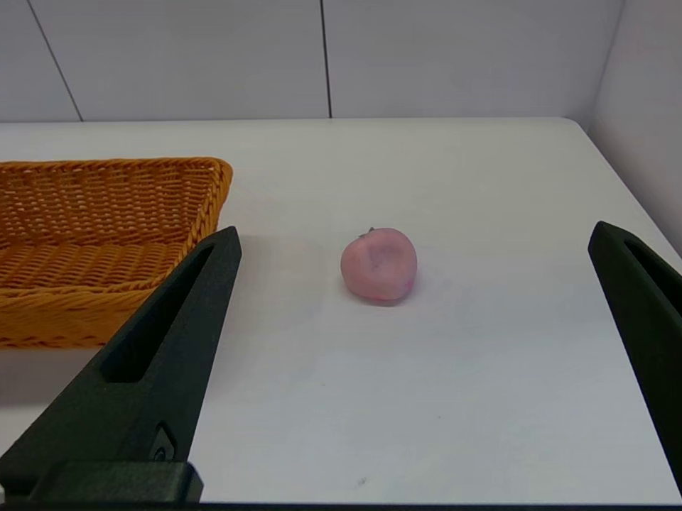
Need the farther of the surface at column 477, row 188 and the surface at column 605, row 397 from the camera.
The surface at column 477, row 188
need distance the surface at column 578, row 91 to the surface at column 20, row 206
695 millimetres
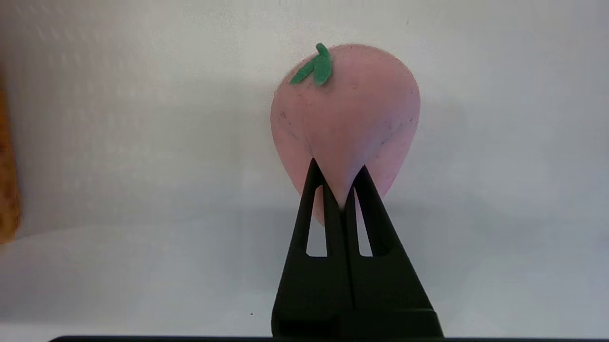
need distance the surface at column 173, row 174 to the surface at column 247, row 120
52 millimetres
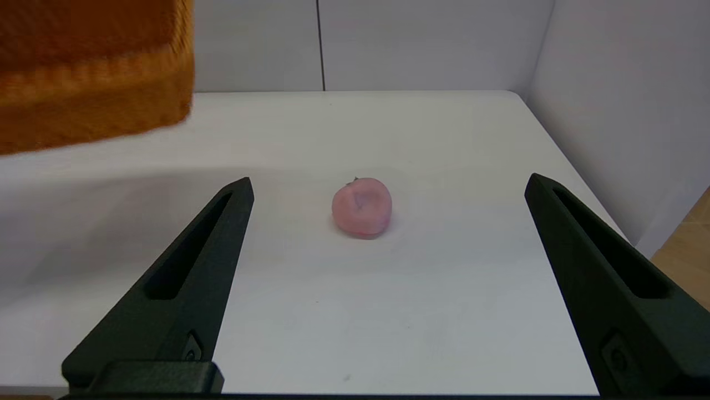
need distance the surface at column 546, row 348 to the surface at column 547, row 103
470 millimetres
